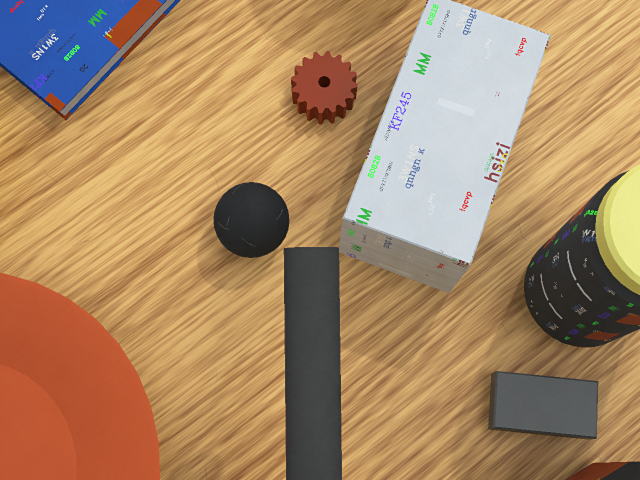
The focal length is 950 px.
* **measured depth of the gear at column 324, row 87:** 53.6 cm
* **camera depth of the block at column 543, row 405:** 48.1 cm
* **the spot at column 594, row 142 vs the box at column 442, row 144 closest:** the box at column 442, row 144
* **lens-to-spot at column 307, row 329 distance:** 36.5 cm
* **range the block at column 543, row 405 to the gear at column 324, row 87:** 21.0 cm
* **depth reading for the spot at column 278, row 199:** 49.0 cm
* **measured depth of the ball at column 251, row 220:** 47.9 cm
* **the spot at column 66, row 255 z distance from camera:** 51.4 cm
